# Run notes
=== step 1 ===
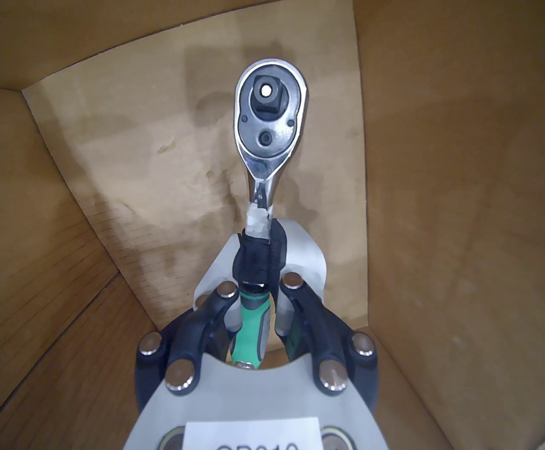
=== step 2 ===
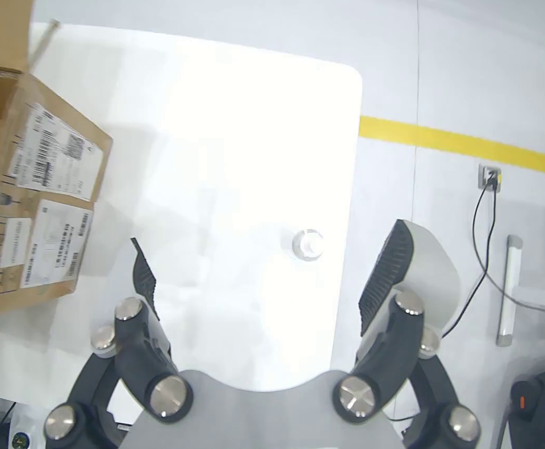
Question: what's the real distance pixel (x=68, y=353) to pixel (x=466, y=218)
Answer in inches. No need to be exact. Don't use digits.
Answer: fifty-six inches

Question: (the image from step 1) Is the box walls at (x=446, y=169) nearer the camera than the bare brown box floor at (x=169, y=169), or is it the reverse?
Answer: the box walls

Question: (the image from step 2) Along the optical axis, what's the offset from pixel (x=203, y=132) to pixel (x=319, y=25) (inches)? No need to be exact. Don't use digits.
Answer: twenty-nine inches

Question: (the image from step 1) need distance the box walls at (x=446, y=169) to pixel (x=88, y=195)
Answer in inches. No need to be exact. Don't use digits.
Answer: nine inches

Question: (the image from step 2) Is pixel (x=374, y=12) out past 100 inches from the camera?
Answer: no

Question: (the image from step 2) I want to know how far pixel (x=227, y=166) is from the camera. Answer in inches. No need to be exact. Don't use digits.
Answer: fifteen inches

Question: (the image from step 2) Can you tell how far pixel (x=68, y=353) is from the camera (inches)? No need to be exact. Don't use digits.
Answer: fourteen inches

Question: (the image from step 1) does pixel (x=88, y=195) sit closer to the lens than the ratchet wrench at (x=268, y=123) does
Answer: no

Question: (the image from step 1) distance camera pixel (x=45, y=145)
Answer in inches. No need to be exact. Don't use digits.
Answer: five inches

